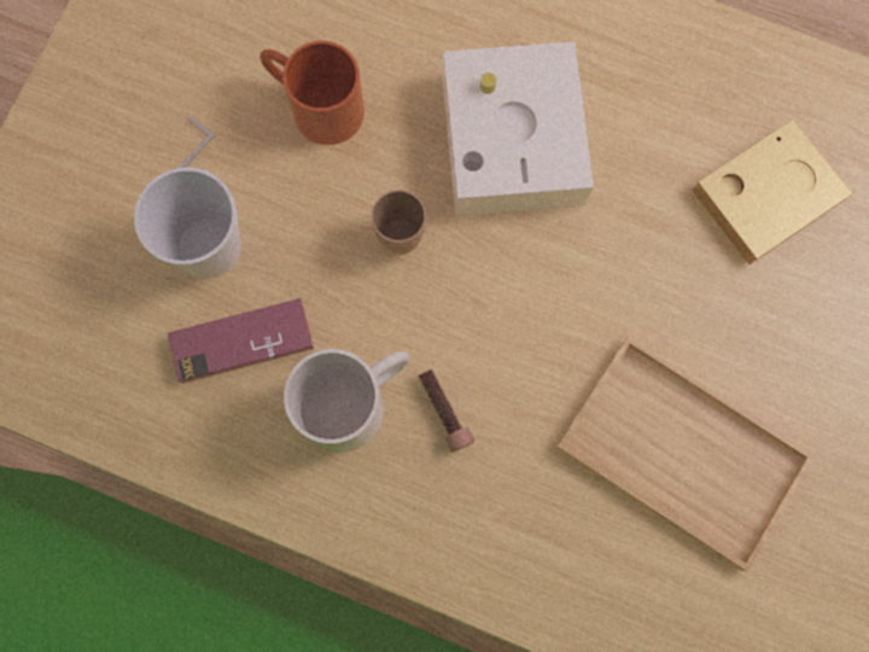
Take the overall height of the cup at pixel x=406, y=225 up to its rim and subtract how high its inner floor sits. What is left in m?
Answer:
0.06
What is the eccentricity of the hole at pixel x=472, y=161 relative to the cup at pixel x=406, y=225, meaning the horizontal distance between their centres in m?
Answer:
0.09
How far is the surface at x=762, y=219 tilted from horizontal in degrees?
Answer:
0
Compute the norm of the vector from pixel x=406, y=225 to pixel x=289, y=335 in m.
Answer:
0.15
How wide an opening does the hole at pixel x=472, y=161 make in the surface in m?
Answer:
0.02
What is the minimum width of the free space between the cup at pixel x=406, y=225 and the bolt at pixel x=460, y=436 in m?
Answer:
0.11
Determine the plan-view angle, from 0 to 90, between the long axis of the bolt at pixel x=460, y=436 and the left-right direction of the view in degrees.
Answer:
63
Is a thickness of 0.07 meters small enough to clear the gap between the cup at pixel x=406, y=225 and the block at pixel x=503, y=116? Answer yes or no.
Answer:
no
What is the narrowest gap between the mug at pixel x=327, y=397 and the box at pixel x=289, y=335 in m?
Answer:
0.02
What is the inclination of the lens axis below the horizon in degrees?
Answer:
78
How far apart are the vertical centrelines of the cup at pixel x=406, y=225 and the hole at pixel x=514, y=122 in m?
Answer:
0.14
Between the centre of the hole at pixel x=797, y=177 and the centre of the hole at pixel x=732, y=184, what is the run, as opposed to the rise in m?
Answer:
0.06
